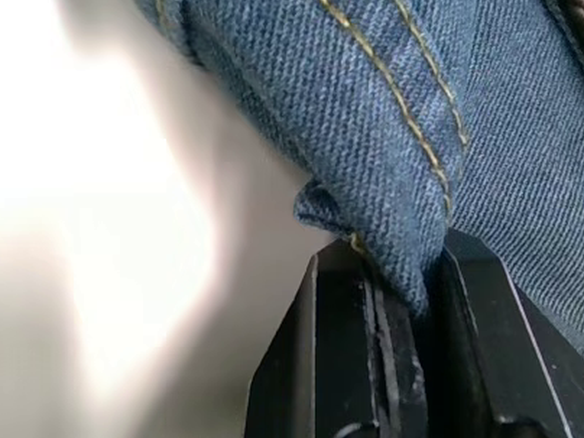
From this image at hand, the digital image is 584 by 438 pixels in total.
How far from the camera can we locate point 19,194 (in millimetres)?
84

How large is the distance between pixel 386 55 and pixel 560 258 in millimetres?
55

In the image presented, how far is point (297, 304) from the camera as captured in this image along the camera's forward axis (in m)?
0.07

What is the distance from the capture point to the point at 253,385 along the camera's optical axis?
0.06 m

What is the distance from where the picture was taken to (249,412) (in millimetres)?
61

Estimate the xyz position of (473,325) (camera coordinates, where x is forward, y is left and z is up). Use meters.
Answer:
(0.063, -0.021, -0.012)

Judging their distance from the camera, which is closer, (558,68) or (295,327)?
(295,327)

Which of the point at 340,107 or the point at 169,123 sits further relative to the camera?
the point at 169,123

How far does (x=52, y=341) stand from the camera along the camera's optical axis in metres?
0.08

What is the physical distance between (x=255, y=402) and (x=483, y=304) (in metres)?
0.03

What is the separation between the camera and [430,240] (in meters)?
0.07

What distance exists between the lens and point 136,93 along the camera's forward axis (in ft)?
0.30

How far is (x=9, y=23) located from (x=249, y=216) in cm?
4.5

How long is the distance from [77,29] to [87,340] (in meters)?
0.05

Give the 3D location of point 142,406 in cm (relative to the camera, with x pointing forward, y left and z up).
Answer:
(8.7, 2.2, -2.8)

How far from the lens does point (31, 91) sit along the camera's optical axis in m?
0.09

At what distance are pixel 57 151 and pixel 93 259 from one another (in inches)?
0.65

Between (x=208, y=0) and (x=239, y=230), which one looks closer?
(x=208, y=0)

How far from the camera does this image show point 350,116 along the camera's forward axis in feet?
0.22

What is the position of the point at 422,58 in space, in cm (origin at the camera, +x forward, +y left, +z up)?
(7.3, -1.7, 2.1)

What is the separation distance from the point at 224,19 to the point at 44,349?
53 millimetres
